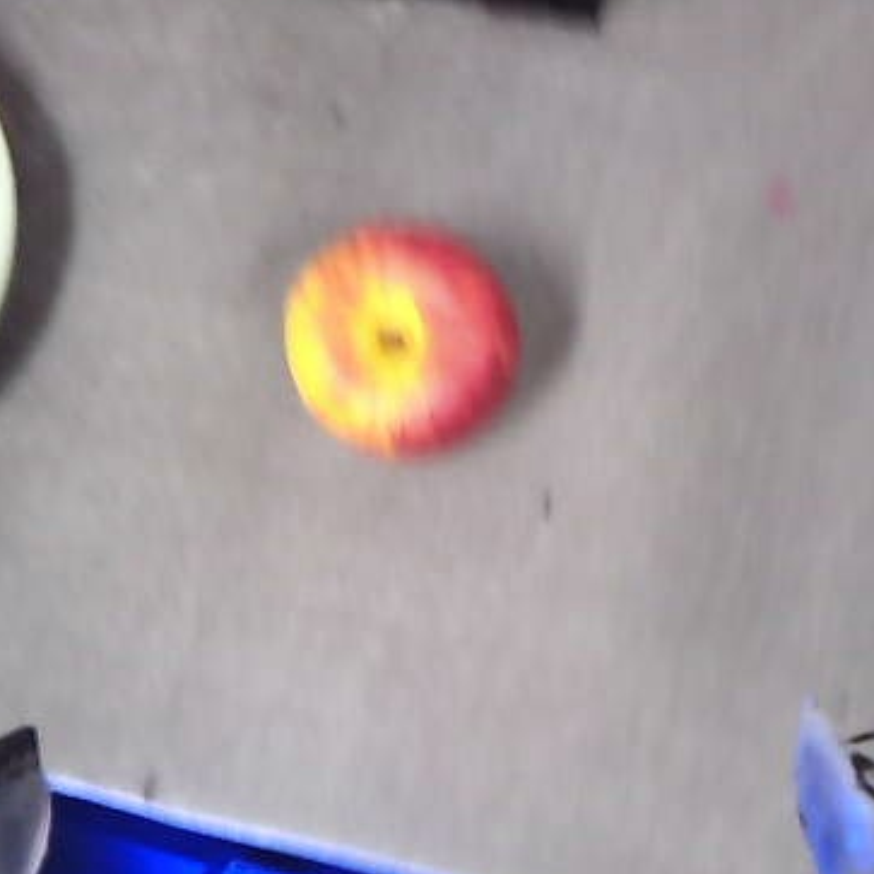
how wide the apple is?
Answer:
I'd put it at 0.067 m.
How far away does the apple sit from the point where this was shot?
Answer:
Depth: 0.317 m.
